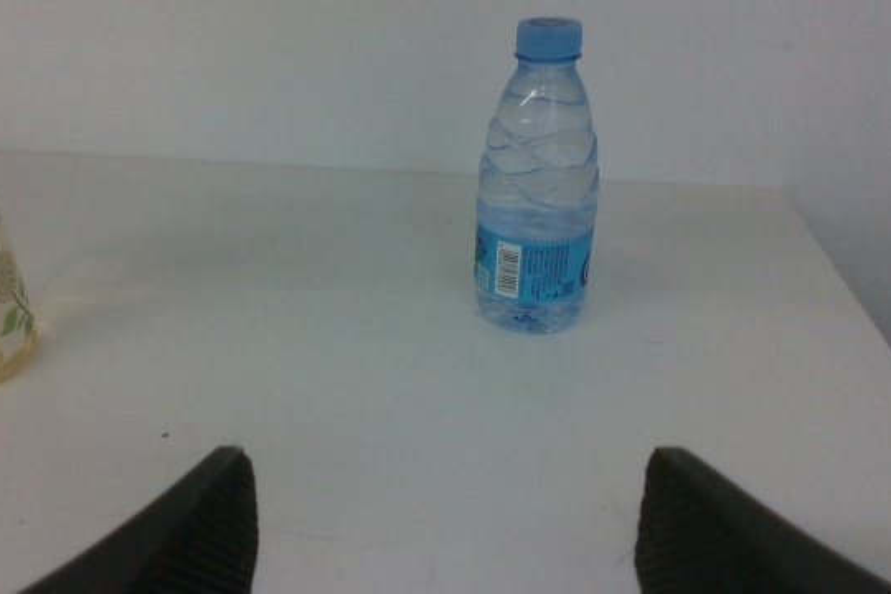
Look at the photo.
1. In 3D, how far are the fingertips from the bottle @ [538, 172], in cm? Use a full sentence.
Right now, the bottle @ [538, 172] is 27.8 centimetres from the gripper tips.
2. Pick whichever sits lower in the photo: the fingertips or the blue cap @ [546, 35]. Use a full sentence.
In the photo, the fingertips appear lower than the blue cap @ [546, 35].
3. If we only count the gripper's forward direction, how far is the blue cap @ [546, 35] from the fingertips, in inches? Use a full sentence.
The approach-axis offset between the TCP and the blue cap @ [546, 35] is 10.5 inches.
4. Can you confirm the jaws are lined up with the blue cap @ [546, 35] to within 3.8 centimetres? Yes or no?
No.
